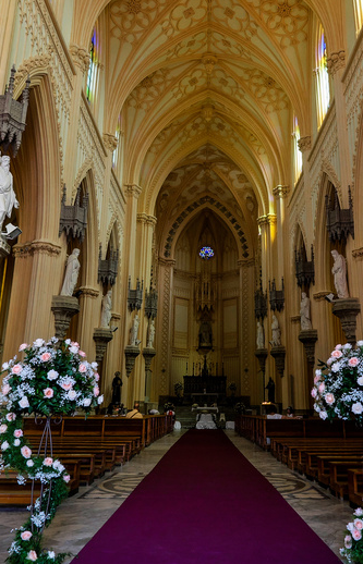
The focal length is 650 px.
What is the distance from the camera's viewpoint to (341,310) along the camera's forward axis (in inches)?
681

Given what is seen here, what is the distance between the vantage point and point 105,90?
23946 mm

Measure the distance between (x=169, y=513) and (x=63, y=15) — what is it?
14691 millimetres

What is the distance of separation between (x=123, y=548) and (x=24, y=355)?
1.74 meters

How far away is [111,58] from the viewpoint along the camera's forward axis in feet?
79.2

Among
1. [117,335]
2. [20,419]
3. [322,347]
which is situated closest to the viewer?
[20,419]

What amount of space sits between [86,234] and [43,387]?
16312 millimetres

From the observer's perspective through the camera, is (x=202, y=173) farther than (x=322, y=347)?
Yes

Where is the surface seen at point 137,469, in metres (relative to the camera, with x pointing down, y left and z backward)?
(3.17, 0.74, -11.93)

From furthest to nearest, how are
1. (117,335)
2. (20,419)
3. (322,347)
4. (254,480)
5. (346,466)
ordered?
(117,335) > (322,347) > (254,480) > (346,466) > (20,419)

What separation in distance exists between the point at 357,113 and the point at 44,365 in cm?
1339

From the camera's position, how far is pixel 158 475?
11.1 m

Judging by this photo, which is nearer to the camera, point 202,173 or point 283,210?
point 283,210

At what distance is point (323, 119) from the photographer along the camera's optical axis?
21.3m

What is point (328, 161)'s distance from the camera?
65.7ft

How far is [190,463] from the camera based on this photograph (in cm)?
1306

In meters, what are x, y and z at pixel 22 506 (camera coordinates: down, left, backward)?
(2.34, 1.69, -7.44)

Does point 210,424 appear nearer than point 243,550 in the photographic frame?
No

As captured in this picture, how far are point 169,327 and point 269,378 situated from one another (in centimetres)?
1213

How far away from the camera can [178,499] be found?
8397 millimetres

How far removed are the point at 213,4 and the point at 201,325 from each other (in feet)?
78.1

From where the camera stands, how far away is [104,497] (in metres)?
8.50

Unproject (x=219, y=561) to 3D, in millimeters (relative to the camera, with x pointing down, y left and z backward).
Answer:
(2048, -293, -5248)
